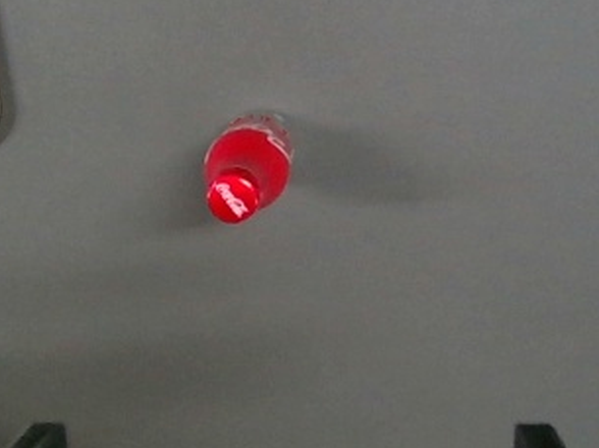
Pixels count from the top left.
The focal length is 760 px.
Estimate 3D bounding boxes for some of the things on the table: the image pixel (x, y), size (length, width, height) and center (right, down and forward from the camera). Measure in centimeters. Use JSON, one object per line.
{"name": "red bottle", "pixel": [248, 166], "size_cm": [4.7, 4.3, 17.4], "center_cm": [-3.0, -4.6, 49.6]}

